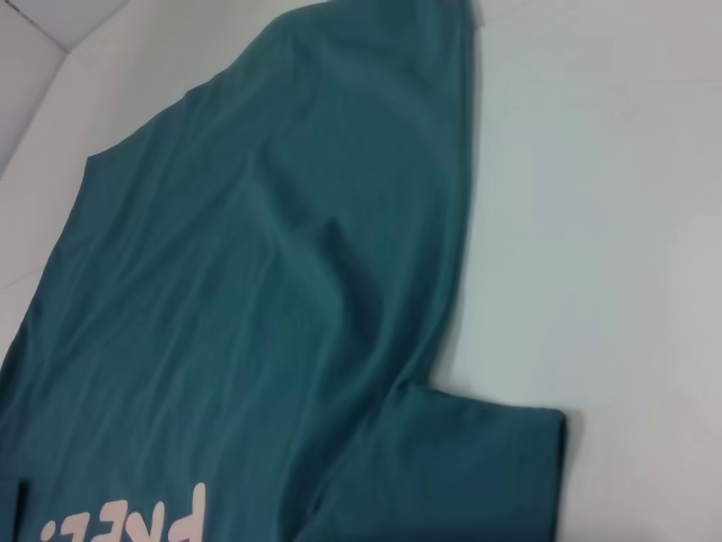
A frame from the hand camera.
(1) Give me the range from the camera to the surface at (298, 227).
Solution: About 17.7 inches
(2) Length of the straight line joining the surface at (625, 72) and the surface at (298, 227)?
Solution: About 8.5 inches
(3) How far apart are the surface at (239, 268) and the surface at (120, 321) in real space, point to point?
Solution: About 5.3 inches
